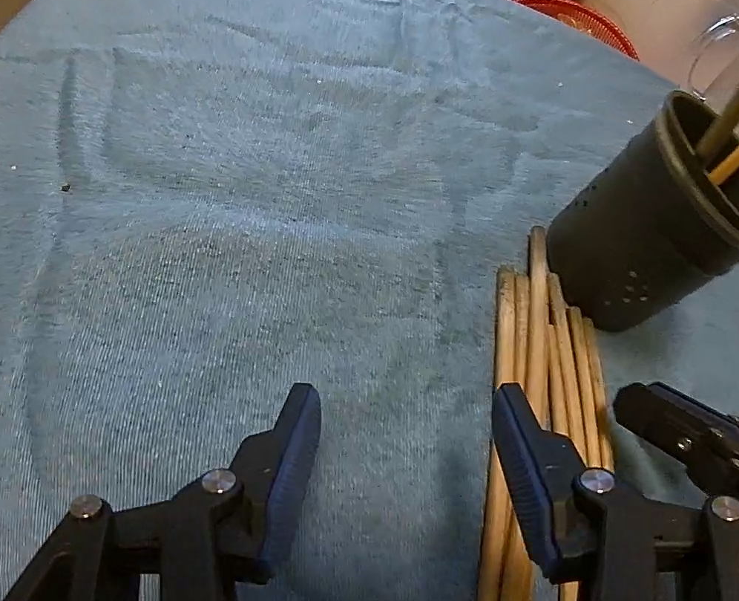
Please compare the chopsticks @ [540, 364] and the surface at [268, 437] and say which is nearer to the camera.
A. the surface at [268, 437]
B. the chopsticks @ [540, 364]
A
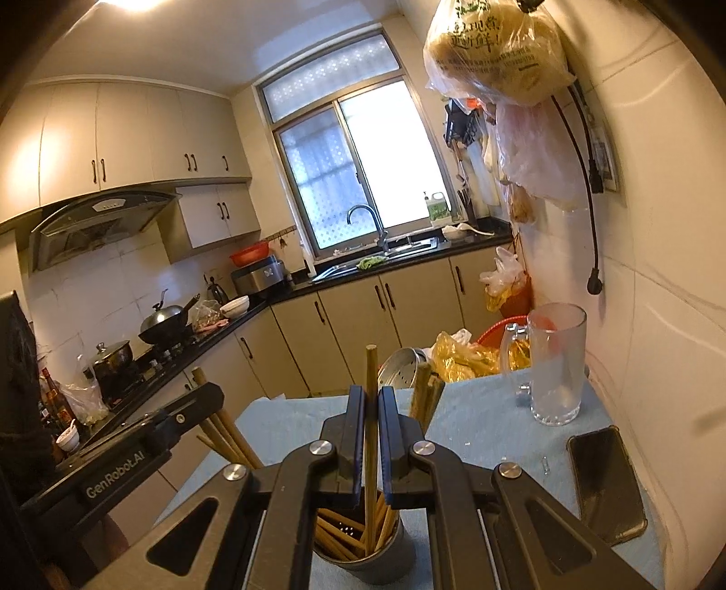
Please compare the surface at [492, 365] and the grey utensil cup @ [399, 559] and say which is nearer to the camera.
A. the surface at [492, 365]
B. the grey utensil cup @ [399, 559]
B
